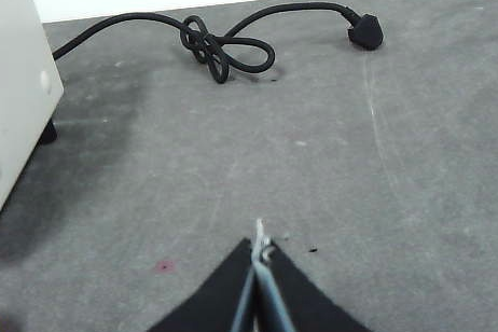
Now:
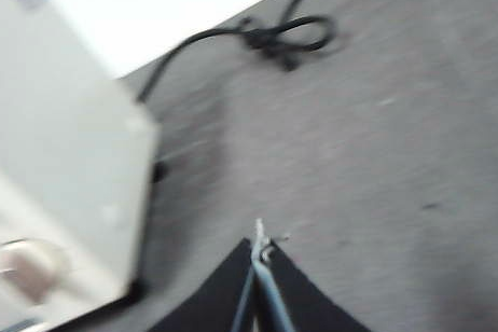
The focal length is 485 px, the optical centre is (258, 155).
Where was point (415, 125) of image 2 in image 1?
[320, 173]
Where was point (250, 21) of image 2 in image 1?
[196, 21]
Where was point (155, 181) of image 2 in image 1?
[40, 143]
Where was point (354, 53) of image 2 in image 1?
[284, 88]
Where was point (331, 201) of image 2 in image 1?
[223, 219]
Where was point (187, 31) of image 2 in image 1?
[127, 7]
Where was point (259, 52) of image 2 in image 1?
[193, 54]
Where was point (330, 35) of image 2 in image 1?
[267, 64]
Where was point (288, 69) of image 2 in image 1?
[218, 81]
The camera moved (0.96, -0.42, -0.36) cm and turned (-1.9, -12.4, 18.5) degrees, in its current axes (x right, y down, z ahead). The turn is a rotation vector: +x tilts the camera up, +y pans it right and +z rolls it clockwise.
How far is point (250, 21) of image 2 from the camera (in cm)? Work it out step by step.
In image 1: (196, 21)
Lens distortion: small
Corrected for the turn = (196, 21) rotated by (1.9, 12.4, -18.5) degrees = (258, 15)
Disparity in x = 258 - 250 = 8 px, too small to triangulate
Depth by eye ≈ 55.1 cm
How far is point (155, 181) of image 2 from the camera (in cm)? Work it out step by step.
In image 1: (40, 143)
Lens distortion: small
Corrected for the turn = (40, 143) rotated by (1.9, 12.4, -18.5) degrees = (159, 177)
Disparity in x = 159 - 155 = 4 px, too small to triangulate
Depth by eye ≈ 45.8 cm
